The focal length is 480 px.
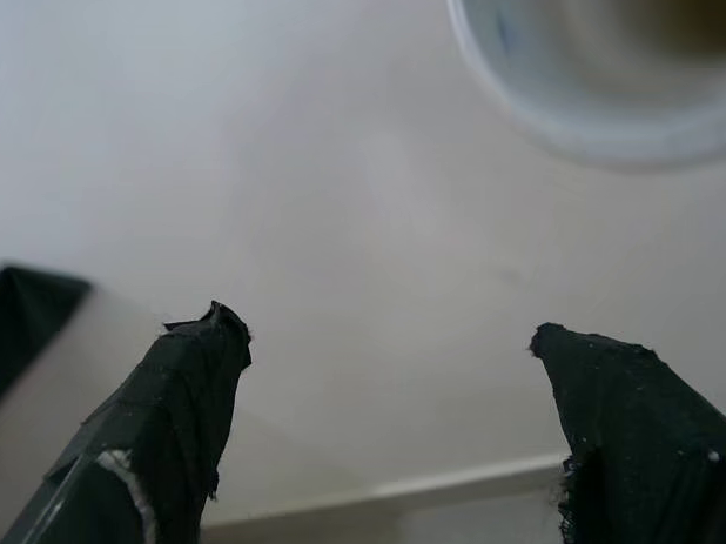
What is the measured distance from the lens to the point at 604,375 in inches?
3.09

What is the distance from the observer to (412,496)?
2.976 ft

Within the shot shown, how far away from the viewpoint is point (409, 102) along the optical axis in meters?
0.470

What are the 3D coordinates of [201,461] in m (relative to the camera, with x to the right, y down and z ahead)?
(-0.026, 0.030, 0.075)

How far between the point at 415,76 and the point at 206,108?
0.725ft

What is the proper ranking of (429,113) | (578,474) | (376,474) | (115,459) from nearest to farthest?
1. (115,459)
2. (578,474)
3. (429,113)
4. (376,474)

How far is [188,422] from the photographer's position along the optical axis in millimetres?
71

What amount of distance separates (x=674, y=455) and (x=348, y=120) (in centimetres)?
47.0

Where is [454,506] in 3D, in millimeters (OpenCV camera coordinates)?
(176, 455, 918)

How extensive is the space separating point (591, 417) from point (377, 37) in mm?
435

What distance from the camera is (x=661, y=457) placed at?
0.209 feet

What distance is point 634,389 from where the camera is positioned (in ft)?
0.233

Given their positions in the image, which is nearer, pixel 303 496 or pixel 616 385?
pixel 616 385

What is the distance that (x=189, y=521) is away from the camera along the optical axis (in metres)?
0.071

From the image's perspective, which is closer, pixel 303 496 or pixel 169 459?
pixel 169 459

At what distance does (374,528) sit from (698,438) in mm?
1023

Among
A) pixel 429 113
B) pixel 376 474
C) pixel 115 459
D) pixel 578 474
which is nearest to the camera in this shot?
pixel 115 459

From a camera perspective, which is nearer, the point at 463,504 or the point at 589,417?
the point at 589,417

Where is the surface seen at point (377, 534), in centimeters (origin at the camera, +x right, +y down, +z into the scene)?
(2.9, 52.1, 94.2)

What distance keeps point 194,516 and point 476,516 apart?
3.143 ft

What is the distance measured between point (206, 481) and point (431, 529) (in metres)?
0.964

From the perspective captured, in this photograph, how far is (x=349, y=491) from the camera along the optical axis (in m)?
0.913

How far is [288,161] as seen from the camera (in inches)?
20.74
